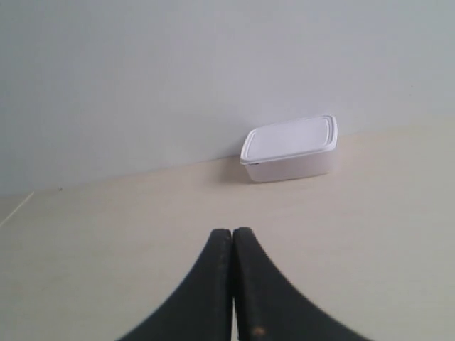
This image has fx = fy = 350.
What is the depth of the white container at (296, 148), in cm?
67.8
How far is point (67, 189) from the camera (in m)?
1.031
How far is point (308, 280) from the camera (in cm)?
48.3
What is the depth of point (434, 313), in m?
0.390
